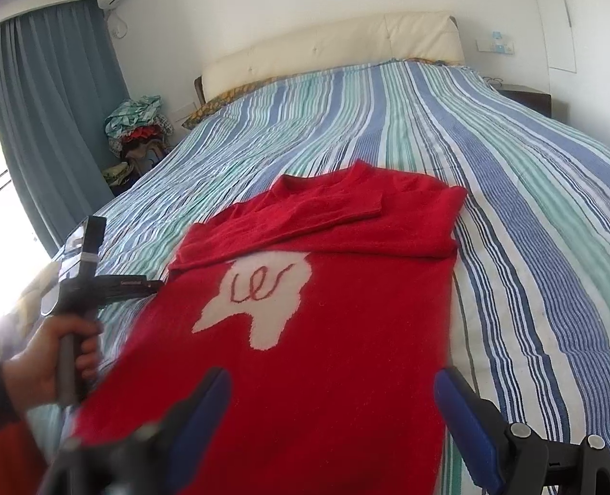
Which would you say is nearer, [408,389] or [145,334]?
[408,389]

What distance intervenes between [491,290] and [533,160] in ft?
1.060

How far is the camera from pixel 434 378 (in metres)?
0.161

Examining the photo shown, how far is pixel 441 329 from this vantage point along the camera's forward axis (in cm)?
19.2

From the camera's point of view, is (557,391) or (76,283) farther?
(76,283)

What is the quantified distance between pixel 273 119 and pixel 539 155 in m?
1.252

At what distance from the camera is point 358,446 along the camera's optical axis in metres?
0.139

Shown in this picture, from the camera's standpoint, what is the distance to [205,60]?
71.21 inches

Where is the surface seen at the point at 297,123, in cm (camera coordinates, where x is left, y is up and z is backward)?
(3.7, 51.8, -116.0)

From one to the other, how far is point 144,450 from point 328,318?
0.187 metres

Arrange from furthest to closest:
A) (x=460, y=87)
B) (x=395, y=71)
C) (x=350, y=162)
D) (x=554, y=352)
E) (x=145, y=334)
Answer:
(x=395, y=71), (x=460, y=87), (x=350, y=162), (x=145, y=334), (x=554, y=352)

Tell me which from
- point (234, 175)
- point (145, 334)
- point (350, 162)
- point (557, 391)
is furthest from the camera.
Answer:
point (234, 175)

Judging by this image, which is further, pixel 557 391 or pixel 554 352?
pixel 554 352

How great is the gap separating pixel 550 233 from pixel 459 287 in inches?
5.67

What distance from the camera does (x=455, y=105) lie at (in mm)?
841

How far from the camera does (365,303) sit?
23.4 centimetres

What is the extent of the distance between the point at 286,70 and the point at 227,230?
1527mm

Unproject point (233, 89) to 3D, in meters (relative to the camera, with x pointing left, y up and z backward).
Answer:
(0.474, 1.038, -1.689)

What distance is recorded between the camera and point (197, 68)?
1863 millimetres

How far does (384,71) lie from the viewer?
1312 mm

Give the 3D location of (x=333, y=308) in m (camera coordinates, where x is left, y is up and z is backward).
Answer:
(-0.023, -0.050, -0.240)

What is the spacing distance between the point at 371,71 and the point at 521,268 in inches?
58.79

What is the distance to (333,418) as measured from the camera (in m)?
0.159
